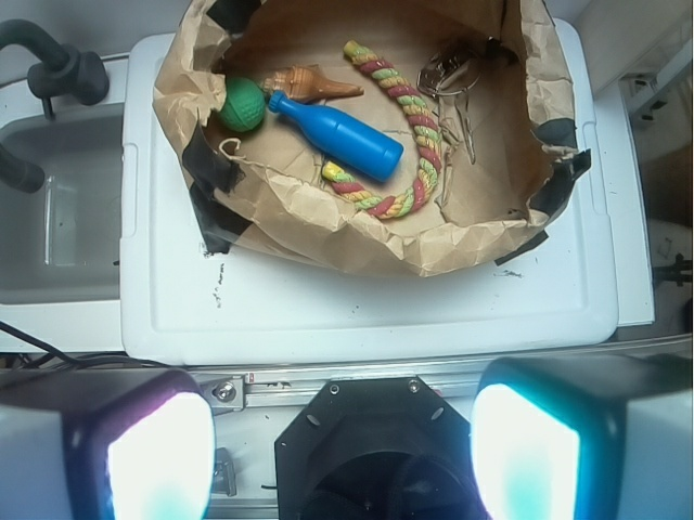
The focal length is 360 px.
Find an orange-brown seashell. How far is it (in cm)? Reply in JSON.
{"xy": [313, 85], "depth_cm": 28.4}
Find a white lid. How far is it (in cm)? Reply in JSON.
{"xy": [380, 302], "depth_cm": 29.6}
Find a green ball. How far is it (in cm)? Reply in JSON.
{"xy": [244, 105], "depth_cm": 26.9}
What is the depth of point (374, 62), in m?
0.288
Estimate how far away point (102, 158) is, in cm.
33.0
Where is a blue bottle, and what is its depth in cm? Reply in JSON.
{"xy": [343, 137], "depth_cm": 27.1}
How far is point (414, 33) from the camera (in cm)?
29.2
